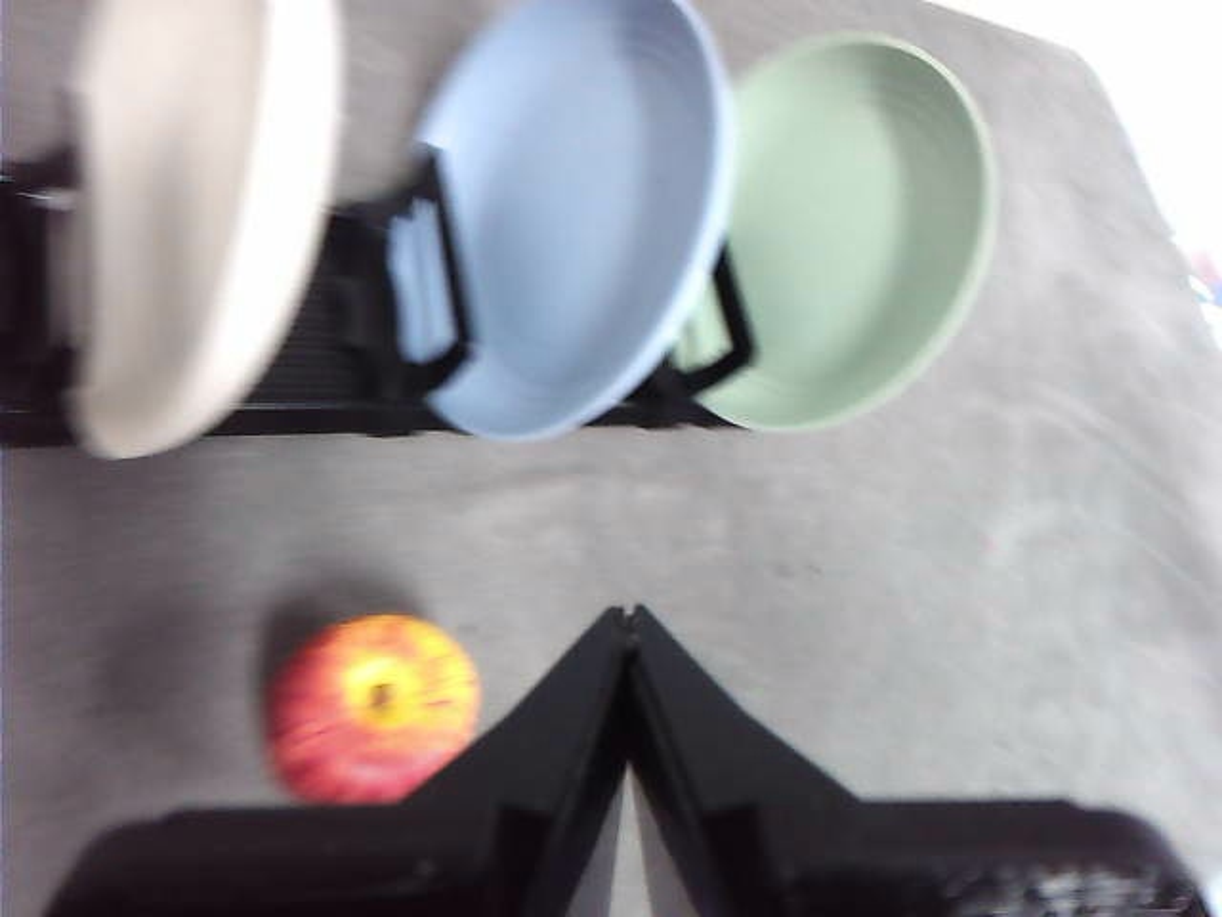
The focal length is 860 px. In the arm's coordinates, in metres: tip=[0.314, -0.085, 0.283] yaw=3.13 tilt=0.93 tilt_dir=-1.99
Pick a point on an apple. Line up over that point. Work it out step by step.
Apple: at (375, 702)
Going straight down, the gripper lands at: (305, 823)
Offset right in the picture ≈ 0.008 m
Offset up in the picture ≈ 0.035 m
Picture right, in the arm's axes = (cos(yaw), sin(yaw)) = (cos(3.13), sin(3.13)) = (-1.000, 0.012)
Picture up, in the arm's axes = (-sin(yaw), cos(yaw)) = (-0.012, -1.000)
Move = offset right × picture right + offset up × picture up = 0.008 × (-1.000, 0.012) + 0.035 × (-0.012, -1.000) = (-0.008, -0.035) m
Goal = tip + move = (0.314, -0.085) + (-0.008, -0.035) = (0.306, -0.120) m
Length of the move = √((-0.008)² + (-0.035)²) = 0.036 m
Lined up to begin with (within 0.02 m)? 0.036 ≥ 0.02, so no
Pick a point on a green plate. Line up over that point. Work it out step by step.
Green plate: at (863, 214)
Going straight down, the gripper lands at: (305, 823)
Offset right in the picture ≈ 0.209 m
Offset up in the picture ≈ 0.284 m
Picture right, in the arm's axes = (cos(yaw), sin(yaw)) = (cos(3.13), sin(3.13)) = (-1.000, 0.012)
Picture up, in the arm's axes = (-sin(yaw), cos(yaw)) = (-0.012, -1.000)
Move = offset right × picture right + offset up × picture up = 0.209 × (-1.000, 0.012) + 0.284 × (-0.012, -1.000) = (-0.212, -0.281) m
Goal = tip + move = (0.314, -0.085) + (-0.212, -0.281) = (0.102, -0.366) m
Length of the move = √((-0.212)² + (-0.281)²) = 0.352 m
Lined up to begin with (within 0.02 m)? 0.352 ≥ 0.02, so no
